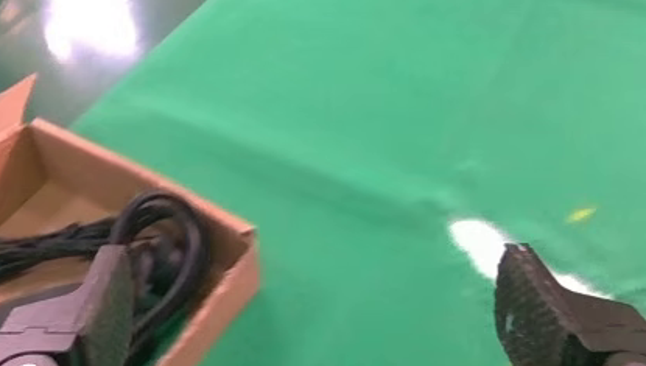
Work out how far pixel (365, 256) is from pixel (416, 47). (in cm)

roughly 20.0 centimetres

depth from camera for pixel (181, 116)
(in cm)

Looks like 49.1 centimetres.

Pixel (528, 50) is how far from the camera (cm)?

It's about 53.4 centimetres away.

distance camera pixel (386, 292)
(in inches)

I'd say 15.5 inches.

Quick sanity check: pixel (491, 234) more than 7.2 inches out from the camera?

yes

